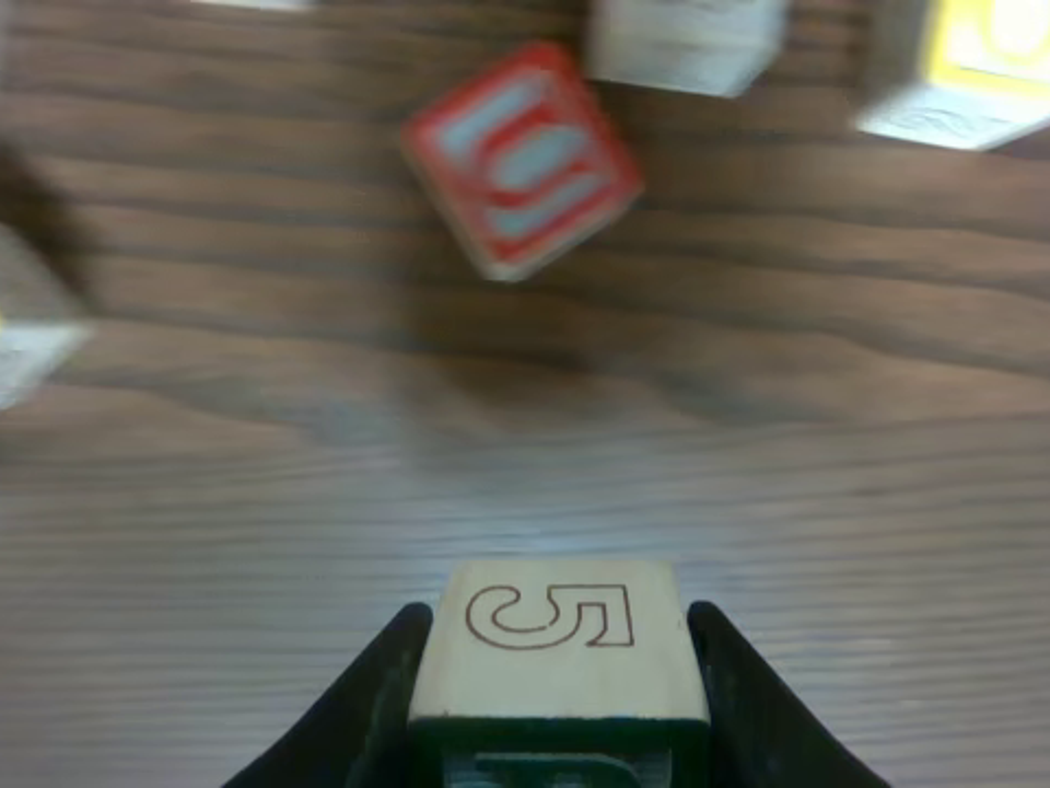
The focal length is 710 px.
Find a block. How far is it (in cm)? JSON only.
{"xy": [512, 149], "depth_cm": 12.3}
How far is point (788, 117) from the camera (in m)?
0.15
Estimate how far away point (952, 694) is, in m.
0.17
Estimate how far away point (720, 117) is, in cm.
15.3
